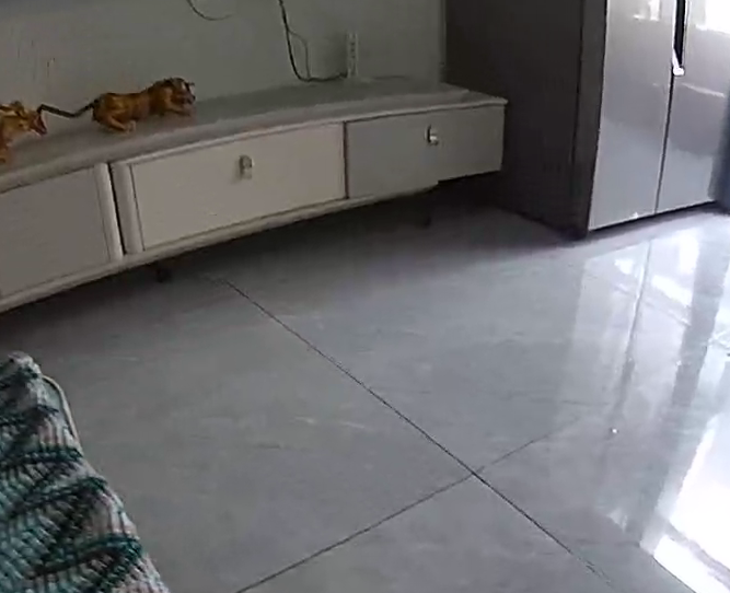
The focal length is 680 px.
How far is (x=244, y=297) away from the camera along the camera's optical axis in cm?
158.1

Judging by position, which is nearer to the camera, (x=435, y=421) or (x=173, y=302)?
(x=435, y=421)

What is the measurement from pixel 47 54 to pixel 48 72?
4.8 centimetres

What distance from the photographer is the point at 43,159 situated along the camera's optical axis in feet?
4.339

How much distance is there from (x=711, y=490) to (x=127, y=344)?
1193 mm

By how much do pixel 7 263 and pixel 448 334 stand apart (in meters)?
0.958

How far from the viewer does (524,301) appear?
1.585 m

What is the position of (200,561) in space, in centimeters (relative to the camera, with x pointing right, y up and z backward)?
(-22.7, -36.2, -85.6)

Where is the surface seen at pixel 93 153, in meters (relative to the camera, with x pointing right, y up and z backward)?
(-0.569, 0.329, -1.349)

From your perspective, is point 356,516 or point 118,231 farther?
point 118,231

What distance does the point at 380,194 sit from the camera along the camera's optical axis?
185.5 cm

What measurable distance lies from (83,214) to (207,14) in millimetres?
682

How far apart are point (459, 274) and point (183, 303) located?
68.5 centimetres

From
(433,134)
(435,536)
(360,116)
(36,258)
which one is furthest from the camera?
(433,134)

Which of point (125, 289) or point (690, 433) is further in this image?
point (125, 289)

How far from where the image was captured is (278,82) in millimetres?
1877

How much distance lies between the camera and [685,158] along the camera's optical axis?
2.134 metres

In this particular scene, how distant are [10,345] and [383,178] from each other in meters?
1.054

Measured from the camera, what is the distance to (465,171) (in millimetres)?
2002

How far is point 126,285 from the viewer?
1.647 metres

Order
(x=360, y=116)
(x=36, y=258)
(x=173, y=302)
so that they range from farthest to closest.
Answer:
(x=360, y=116) > (x=173, y=302) > (x=36, y=258)

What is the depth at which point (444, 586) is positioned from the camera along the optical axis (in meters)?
0.822

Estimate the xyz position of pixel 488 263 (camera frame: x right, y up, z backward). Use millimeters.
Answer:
(328, 95, -1778)
